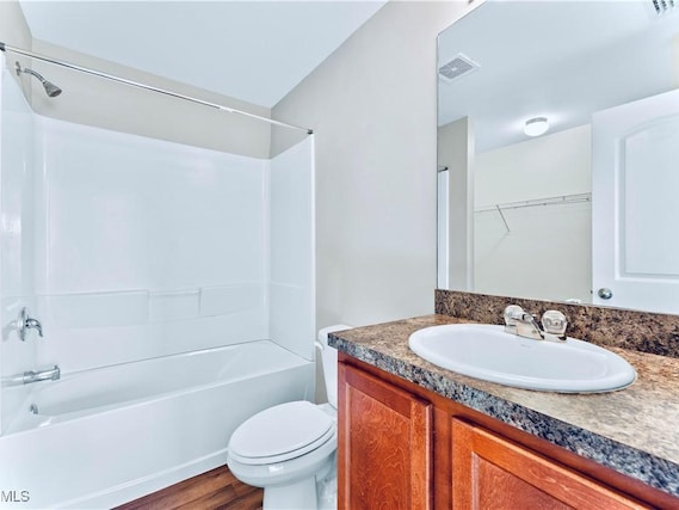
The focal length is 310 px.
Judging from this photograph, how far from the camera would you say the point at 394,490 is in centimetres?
75

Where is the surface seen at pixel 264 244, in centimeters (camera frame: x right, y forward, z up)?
(-69, 282, 10)

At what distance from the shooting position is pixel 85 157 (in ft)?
6.68

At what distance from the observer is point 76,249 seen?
2008 millimetres

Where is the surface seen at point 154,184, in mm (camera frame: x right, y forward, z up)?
(-1389, 2297, 526)

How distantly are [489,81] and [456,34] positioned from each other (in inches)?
9.7

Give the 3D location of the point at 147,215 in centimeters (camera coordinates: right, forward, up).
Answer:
(-142, 226, 29)

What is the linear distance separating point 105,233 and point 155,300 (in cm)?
57

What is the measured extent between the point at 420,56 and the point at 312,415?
68.4 inches

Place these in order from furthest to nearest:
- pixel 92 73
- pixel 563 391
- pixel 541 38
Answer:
pixel 92 73, pixel 541 38, pixel 563 391

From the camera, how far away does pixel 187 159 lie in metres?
2.43

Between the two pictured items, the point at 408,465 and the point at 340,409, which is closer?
the point at 408,465

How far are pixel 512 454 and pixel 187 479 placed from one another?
180 centimetres

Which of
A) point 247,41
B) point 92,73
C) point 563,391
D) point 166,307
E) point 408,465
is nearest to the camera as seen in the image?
point 563,391

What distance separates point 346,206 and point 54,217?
73.5 inches

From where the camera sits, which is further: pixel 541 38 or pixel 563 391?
pixel 541 38

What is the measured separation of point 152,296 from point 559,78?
2593mm

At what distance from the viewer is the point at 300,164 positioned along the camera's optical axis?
2320mm

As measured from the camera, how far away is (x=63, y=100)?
1.98 meters

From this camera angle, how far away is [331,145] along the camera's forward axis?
2005 mm

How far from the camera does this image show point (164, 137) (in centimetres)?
235

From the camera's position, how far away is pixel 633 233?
3.00 ft

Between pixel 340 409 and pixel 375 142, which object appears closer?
pixel 340 409
